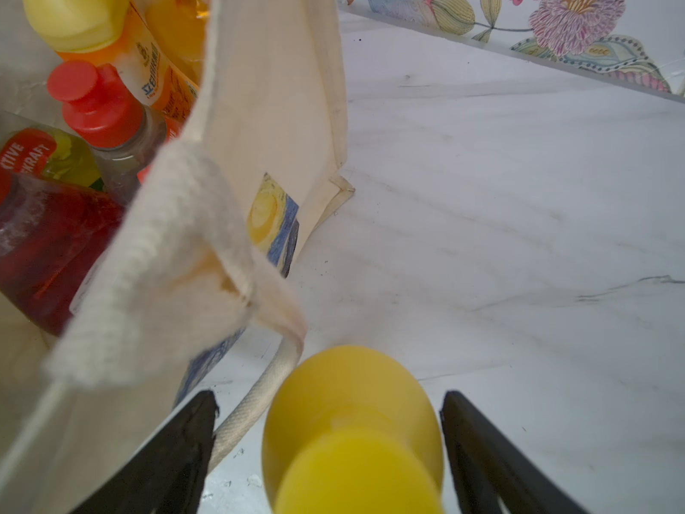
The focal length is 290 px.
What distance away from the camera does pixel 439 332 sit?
0.28 meters

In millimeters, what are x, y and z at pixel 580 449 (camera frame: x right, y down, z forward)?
(200, 150, 260)

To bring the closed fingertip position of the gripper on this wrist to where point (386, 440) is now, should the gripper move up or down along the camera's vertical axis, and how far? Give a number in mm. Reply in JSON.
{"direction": "up", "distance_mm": 18}

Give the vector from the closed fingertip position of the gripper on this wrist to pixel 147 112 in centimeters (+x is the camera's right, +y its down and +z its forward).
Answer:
(-9.4, -11.5, 4.0)

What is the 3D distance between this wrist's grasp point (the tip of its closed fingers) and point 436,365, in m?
0.21

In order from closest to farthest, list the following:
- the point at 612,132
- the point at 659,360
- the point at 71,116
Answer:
the point at 71,116 < the point at 659,360 < the point at 612,132

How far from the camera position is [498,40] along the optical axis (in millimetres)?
406

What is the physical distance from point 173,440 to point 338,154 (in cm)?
19.6

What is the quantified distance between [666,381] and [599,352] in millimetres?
54

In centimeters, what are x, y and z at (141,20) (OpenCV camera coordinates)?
(-11.2, -12.3, 14.9)

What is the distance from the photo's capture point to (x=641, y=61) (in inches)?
14.80

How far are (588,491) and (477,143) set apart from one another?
1.044ft

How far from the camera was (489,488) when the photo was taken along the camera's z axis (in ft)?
0.27

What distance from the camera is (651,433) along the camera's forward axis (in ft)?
0.86

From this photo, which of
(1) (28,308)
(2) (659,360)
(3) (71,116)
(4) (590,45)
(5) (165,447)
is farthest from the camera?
(4) (590,45)

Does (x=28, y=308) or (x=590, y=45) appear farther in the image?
(x=590, y=45)

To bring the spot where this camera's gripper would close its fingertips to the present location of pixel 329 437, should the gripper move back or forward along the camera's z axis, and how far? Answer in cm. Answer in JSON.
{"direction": "back", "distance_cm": 4.7}

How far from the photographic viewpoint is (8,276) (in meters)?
0.13

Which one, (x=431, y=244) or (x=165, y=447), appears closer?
(x=165, y=447)

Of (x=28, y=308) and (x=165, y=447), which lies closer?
(x=165, y=447)

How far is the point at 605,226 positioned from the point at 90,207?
45.0 centimetres

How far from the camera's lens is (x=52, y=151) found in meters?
0.16

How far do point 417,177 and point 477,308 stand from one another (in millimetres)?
145

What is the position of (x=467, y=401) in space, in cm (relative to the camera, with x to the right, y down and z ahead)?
(3.8, 4.1, 9.3)

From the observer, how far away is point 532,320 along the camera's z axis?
0.29 meters

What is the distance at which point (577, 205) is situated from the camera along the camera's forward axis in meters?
0.32

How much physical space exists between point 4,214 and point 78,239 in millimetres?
32
